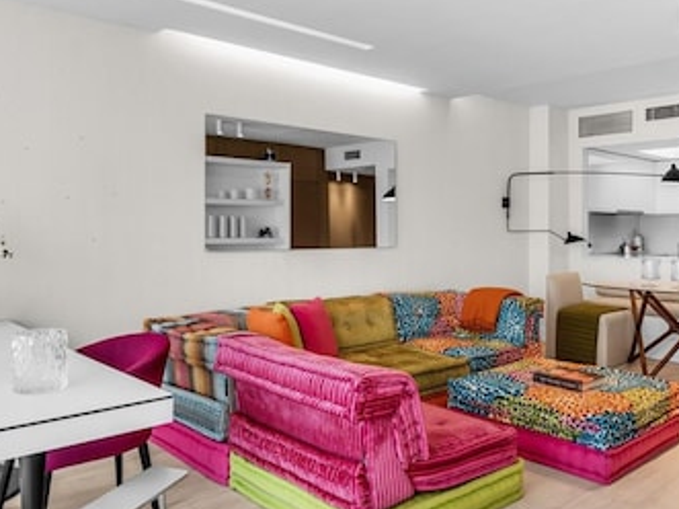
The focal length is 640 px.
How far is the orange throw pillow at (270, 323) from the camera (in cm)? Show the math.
Edge pixels: (245, 317), (292, 334)
True size ≈ 31.8 cm
Size in the image = sqrt((292 - 245)^2 + (334 - 317)^2) = 50 px
Depth = focal length * true size / size in the image = 640 * 31.8 / 50 = 407.0 cm
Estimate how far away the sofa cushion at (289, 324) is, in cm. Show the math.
Edge pixels: (277, 302), (302, 348)
True size ≈ 34.8 cm
Size in the image = sqrt((302 - 277)^2 + (348 - 302)^2) = 52 px
Depth = focal length * true size / size in the image = 640 * 34.8 / 52 = 428.3 cm
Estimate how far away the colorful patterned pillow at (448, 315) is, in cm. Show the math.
Edge pixels: (448, 290), (448, 333)
True size ≈ 38.3 cm
Size in the image = 333 - 290 = 43 px
Depth = focal length * true size / size in the image = 640 * 38.3 / 43 = 570.0 cm
